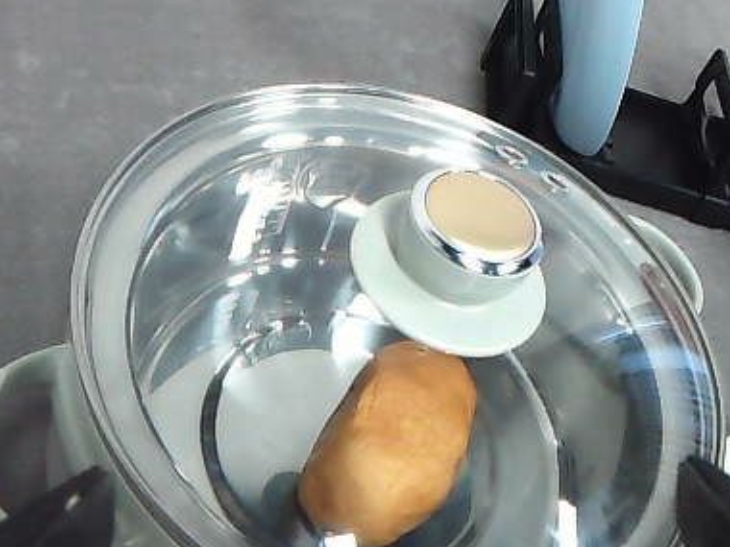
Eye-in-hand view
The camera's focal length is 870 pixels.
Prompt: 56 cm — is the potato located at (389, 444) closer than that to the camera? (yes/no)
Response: yes

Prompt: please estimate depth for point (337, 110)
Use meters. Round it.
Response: roughly 0.38 m

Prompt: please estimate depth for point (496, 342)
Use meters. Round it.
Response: roughly 0.28 m

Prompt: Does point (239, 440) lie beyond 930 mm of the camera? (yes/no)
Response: no

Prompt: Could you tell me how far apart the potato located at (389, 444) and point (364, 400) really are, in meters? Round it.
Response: roughly 0.02 m

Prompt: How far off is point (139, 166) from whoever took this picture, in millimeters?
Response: roughly 324 mm

